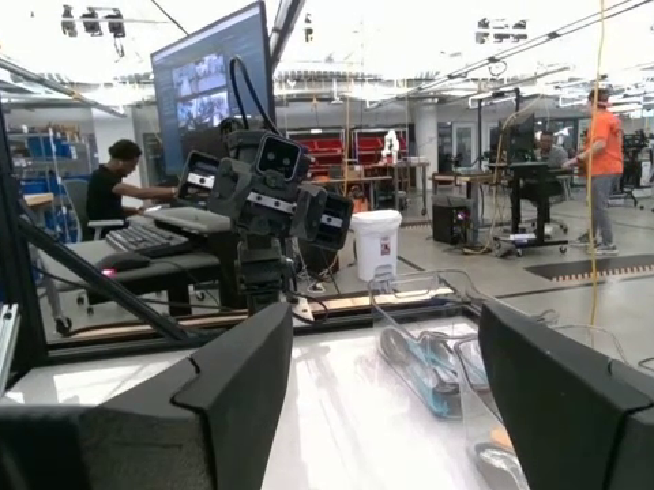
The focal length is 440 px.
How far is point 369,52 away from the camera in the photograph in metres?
5.38

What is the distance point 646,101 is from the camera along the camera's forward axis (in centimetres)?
555.1

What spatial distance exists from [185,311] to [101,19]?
16.500 feet

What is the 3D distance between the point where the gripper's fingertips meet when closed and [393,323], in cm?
58.7

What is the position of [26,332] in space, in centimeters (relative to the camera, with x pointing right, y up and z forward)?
(-45.8, -13.4, 68.3)

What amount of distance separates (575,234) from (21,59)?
20.939 ft

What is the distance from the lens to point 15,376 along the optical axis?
68.2 cm

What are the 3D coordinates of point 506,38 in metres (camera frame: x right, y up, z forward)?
(2.283, 2.628, 5.458)

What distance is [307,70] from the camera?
5305mm

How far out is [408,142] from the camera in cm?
570.0

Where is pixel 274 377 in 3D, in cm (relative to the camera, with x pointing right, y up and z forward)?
(-1.0, -2.7, 8.8)

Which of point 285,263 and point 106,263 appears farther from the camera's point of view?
point 106,263

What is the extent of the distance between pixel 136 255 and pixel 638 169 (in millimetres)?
6504

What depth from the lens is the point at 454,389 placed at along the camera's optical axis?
526mm

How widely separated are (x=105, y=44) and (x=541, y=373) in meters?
5.90

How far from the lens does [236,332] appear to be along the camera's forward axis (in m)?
0.09

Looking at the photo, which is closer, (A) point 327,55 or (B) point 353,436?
(B) point 353,436

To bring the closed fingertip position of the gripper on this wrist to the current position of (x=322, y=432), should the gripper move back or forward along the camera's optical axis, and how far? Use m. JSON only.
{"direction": "forward", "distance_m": 0.382}

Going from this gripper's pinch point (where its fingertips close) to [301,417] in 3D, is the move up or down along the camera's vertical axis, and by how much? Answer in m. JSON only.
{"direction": "down", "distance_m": 0.187}

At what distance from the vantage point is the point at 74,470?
35 mm

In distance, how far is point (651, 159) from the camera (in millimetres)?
5580

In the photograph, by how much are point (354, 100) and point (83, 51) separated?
10.105 feet

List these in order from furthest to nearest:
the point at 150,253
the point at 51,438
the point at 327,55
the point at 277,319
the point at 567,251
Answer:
the point at 327,55 → the point at 567,251 → the point at 150,253 → the point at 277,319 → the point at 51,438

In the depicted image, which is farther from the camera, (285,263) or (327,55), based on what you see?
(327,55)

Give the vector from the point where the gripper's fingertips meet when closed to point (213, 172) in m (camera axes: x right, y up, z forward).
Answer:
(-0.136, 0.096, 0.363)

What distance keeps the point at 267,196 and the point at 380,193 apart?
207.60 inches

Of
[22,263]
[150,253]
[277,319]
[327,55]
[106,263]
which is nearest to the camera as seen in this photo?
[277,319]
